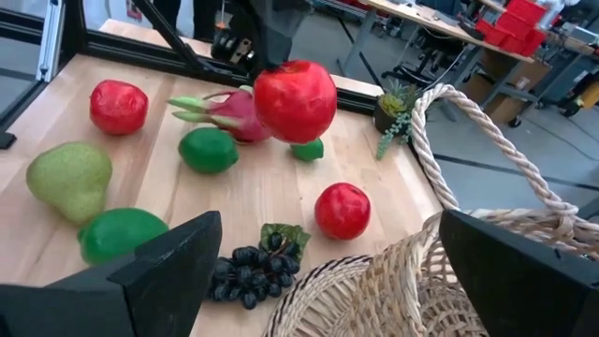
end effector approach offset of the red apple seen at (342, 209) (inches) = 10.7
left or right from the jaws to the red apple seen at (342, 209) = right
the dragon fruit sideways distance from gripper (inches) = left: 4.9
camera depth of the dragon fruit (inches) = 19.0
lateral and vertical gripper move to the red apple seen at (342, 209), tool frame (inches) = right: 1.8; down: 5.5
